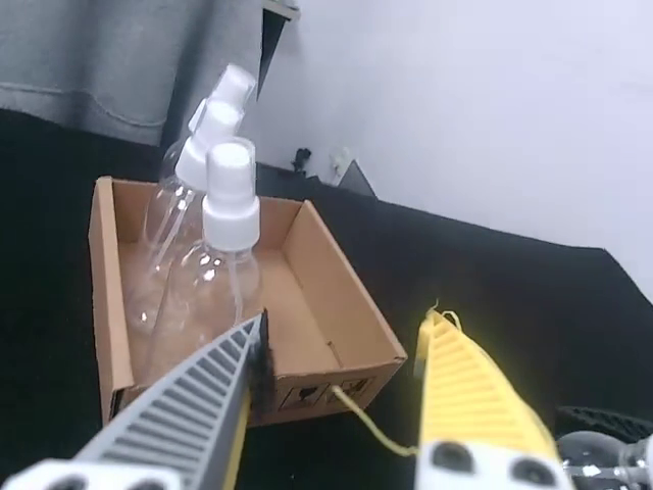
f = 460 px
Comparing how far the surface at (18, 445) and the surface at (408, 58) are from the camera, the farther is the surface at (408, 58).
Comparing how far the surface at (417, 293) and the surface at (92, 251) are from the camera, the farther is the surface at (417, 293).
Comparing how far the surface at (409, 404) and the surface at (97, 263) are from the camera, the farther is the surface at (409, 404).
